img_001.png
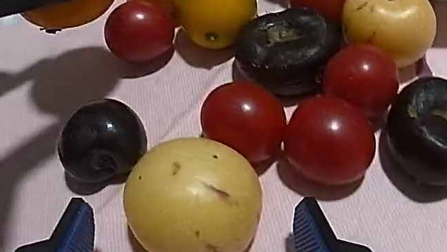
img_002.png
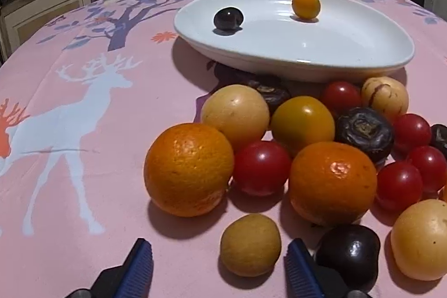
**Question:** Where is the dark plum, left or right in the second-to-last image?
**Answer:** left

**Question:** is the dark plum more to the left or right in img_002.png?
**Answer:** right

